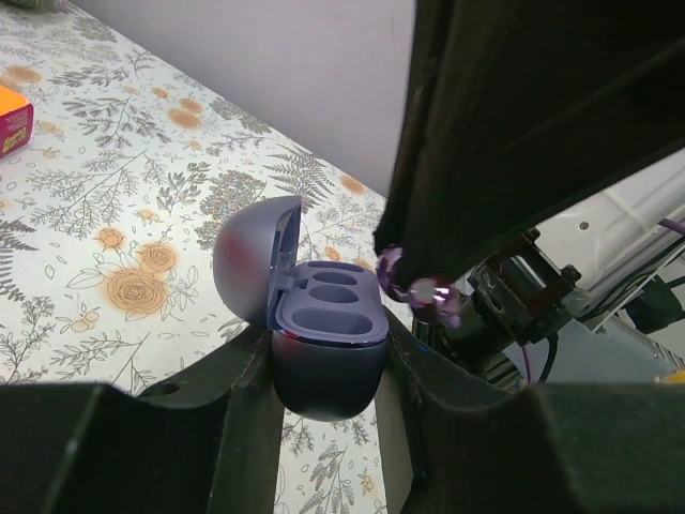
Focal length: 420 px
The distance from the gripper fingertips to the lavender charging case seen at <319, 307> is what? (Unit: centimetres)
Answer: 5.0 centimetres
